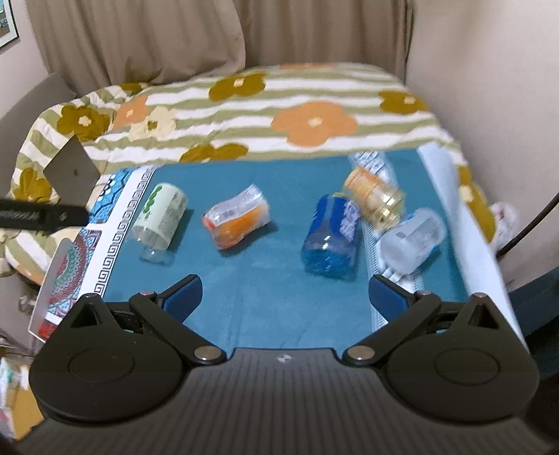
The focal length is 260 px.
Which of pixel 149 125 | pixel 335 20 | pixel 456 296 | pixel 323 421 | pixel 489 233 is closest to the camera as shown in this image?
pixel 323 421

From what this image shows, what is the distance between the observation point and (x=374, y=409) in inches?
1.47

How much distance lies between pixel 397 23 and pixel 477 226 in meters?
1.350

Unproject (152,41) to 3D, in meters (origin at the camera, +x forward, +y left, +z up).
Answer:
(1.144, 0.775, 1.022)

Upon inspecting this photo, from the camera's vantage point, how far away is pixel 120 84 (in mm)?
1294

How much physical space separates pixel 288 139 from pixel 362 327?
66.0 centimetres

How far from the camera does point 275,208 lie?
0.404 m

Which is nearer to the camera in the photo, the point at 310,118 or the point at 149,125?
the point at 310,118

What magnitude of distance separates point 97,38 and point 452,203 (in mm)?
1865

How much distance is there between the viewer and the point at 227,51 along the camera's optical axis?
1.183m

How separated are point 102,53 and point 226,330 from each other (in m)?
1.733

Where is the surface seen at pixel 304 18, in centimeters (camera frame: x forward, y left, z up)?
(111.1, -11.6, 106.1)

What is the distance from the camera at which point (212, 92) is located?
3.522ft

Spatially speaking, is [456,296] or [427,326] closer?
[427,326]

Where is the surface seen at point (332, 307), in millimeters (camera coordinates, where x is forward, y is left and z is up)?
(301, -60, -113)

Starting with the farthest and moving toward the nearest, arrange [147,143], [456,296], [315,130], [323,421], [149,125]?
1. [149,125]
2. [147,143]
3. [315,130]
4. [456,296]
5. [323,421]

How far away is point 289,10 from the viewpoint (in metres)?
1.075

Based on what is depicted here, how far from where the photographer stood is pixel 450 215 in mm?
334

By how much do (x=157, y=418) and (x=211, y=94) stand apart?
1.223 meters

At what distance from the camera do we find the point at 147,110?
1.078m

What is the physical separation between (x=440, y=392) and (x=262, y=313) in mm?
287

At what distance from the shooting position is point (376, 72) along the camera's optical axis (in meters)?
1.148

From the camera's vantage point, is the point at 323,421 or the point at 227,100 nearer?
the point at 323,421
